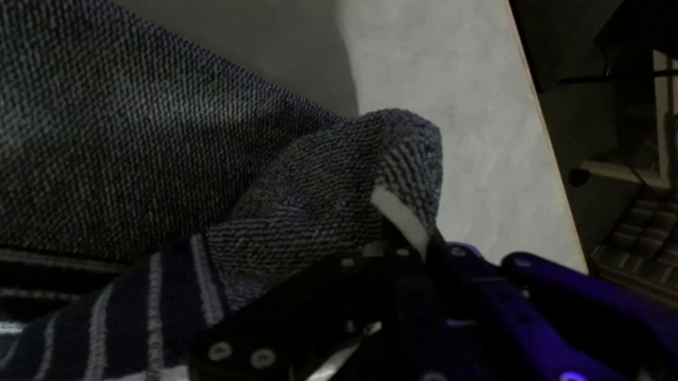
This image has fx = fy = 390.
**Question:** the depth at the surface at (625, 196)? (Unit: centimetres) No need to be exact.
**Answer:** 284 centimetres

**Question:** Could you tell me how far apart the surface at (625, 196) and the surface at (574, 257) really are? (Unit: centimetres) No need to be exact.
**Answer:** 282 centimetres

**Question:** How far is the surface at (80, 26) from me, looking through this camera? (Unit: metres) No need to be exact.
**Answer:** 0.19 metres

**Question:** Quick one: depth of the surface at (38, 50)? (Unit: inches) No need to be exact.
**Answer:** 7 inches

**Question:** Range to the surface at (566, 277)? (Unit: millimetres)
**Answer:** 113 millimetres

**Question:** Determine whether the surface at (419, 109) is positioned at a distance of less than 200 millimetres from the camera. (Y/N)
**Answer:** N

